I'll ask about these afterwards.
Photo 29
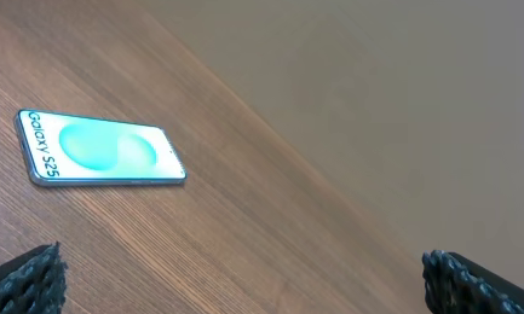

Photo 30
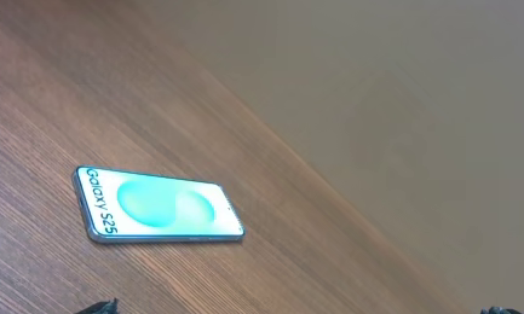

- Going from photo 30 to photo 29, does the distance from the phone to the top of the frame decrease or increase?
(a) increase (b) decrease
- b
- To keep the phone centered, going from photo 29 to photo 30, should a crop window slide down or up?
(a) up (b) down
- b
